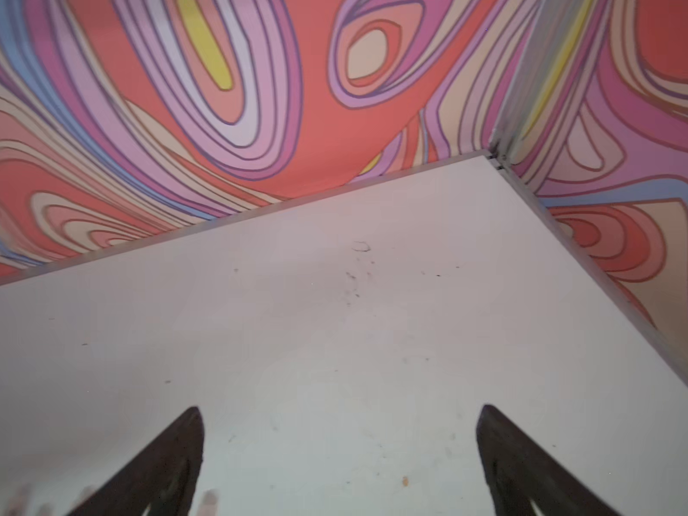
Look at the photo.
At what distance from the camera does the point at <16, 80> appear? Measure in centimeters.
I'd estimate 30.7 cm.

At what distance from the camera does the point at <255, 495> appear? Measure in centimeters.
I'd estimate 28.4 cm.

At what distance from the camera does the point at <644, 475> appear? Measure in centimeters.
I'd estimate 28.1 cm.

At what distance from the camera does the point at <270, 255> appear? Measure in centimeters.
I'd estimate 43.8 cm.

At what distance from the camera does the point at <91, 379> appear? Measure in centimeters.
I'd estimate 35.1 cm.

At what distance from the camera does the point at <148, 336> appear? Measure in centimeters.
I'd estimate 37.8 cm.

